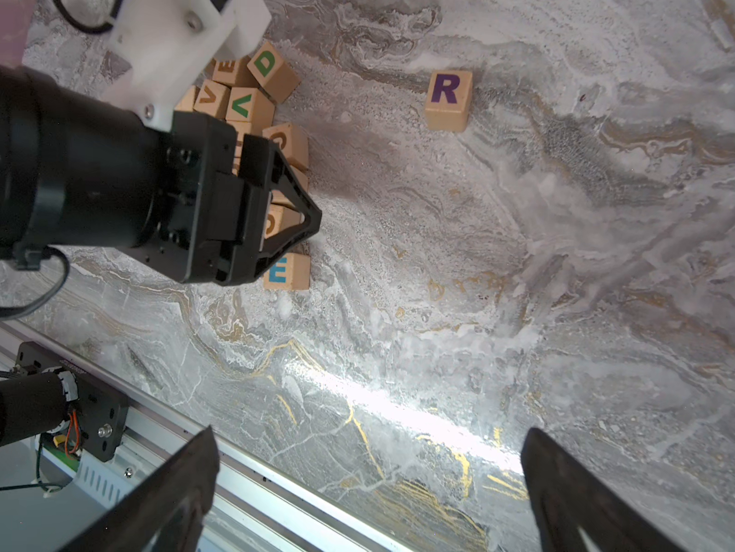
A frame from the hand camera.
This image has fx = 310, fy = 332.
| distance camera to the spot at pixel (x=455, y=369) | 10 in |
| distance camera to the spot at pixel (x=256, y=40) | 6 in |
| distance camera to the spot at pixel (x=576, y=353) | 9 in |
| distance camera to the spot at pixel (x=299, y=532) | 11 in |
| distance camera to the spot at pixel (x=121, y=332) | 14 in |
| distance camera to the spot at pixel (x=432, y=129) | 10 in |
